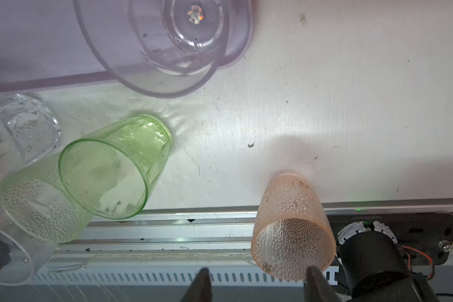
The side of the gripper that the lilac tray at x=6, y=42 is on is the left.
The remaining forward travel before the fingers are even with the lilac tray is 186mm.
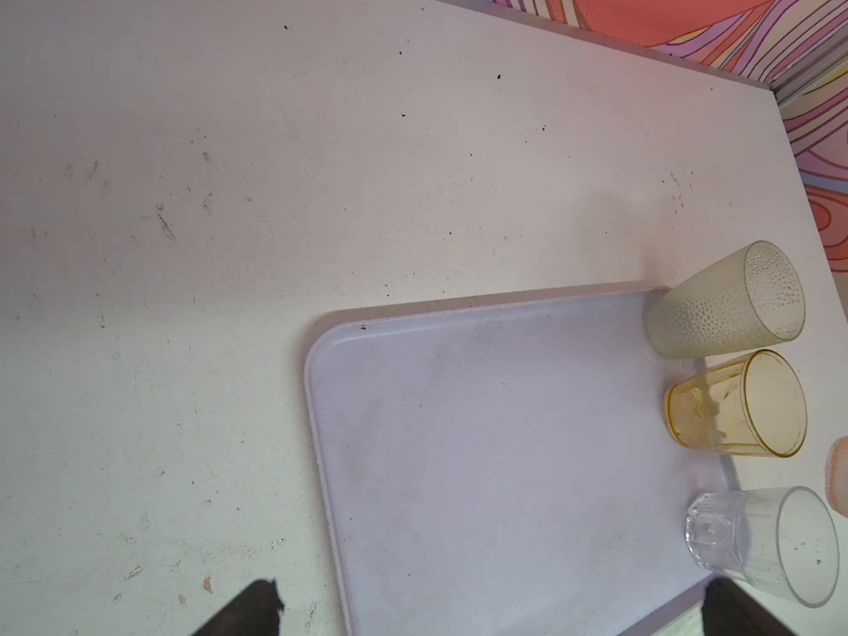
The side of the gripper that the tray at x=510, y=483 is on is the right.
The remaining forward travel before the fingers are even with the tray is 197mm.
